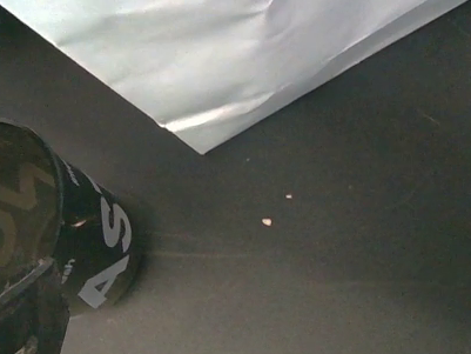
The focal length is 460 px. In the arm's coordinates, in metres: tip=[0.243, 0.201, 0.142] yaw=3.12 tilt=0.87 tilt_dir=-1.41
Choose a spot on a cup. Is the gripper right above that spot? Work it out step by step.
Cup: pixel (69, 245)
Where the gripper would land: (336, 307)
Offset right in the image ≈ -0.090 m
Offset up in the image ≈ 0.020 m
Image right, in the arm's axes = (cos(yaw), sin(yaw)) = (cos(3.12), sin(3.12)) = (-1.000, 0.022)
Image up, in the arm's axes = (-sin(yaw), cos(yaw)) = (-0.022, -1.000)
Move = offset right · image right + offset up · image up = -0.090 · (-1.000, 0.022) + 0.020 · (-0.022, -1.000) = (0.090, -0.022) m
Goal = tip + move = (0.243, 0.201) + (0.090, -0.022) = (0.333, 0.179) m
Distance to move = √(0.090² + (-0.022)²) = 0.093 m
Lined up (within 0.02 m)? 0.093 ≥ 0.02, so no
